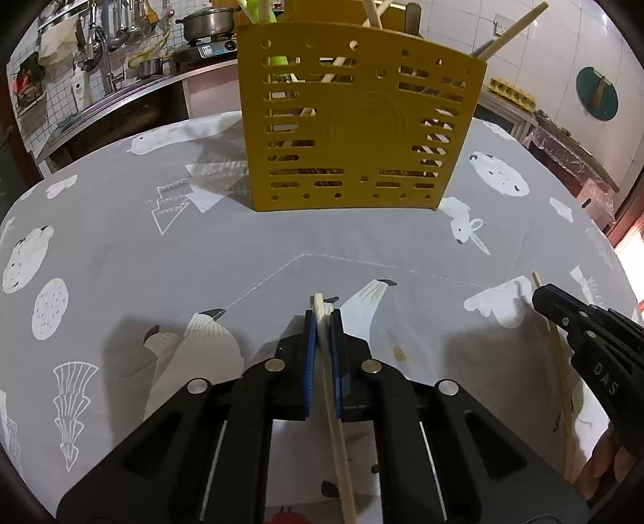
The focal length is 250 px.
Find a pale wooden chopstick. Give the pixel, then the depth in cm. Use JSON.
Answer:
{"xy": [336, 435], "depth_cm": 9.2}

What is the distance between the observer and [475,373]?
0.112 meters

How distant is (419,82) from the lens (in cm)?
11.1

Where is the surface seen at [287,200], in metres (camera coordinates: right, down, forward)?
(-0.025, -0.041, 0.174)

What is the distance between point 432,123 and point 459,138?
0.024m

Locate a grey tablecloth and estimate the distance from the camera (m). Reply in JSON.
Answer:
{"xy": [160, 262], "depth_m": 0.144}

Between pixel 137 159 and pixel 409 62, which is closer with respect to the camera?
pixel 409 62

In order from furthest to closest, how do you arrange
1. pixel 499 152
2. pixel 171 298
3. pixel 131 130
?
1. pixel 131 130
2. pixel 499 152
3. pixel 171 298

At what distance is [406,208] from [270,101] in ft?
0.426

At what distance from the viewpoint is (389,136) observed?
0.142 m

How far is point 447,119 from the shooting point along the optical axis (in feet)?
0.430

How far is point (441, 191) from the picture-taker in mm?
181

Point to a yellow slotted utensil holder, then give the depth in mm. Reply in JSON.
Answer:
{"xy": [358, 125], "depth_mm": 134}

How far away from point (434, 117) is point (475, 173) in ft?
0.506

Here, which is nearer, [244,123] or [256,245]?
[244,123]

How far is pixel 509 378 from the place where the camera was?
109mm

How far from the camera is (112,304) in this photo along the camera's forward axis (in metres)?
0.120

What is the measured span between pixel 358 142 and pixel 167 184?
0.172 meters

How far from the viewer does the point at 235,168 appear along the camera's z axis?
8.21 inches

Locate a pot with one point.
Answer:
[207,22]

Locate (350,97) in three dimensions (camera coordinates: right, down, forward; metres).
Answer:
(0.016, -0.090, 0.119)
